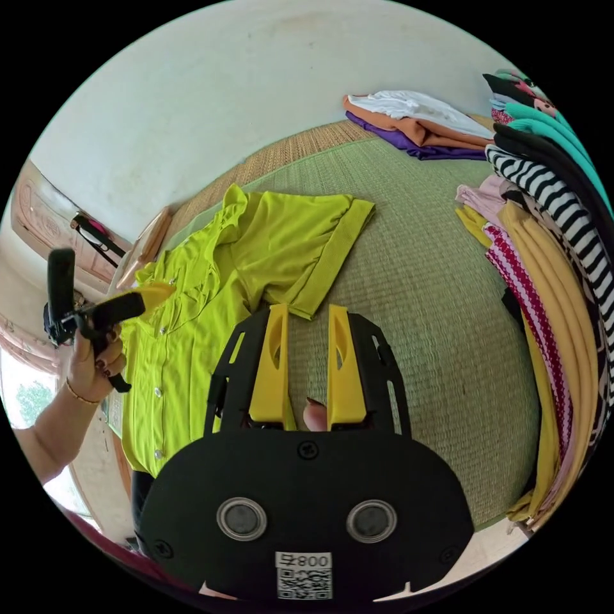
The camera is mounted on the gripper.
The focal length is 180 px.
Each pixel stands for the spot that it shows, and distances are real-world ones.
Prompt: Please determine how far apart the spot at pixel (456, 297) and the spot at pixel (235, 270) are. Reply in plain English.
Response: I get 34.4 centimetres.

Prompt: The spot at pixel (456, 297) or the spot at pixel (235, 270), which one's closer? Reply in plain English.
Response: The spot at pixel (456, 297) is closer.

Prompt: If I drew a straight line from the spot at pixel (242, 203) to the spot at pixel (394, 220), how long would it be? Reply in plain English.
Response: Approximately 35.2 centimetres.

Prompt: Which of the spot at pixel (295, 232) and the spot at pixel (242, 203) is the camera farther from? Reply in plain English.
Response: It would be the spot at pixel (242, 203).

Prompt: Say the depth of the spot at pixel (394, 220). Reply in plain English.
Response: It's roughly 23.6 centimetres from the lens.

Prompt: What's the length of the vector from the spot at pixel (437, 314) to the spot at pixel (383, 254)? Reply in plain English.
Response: Close to 10.6 centimetres.

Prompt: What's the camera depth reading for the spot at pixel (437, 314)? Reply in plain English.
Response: The camera is 17.5 centimetres from the spot at pixel (437, 314).

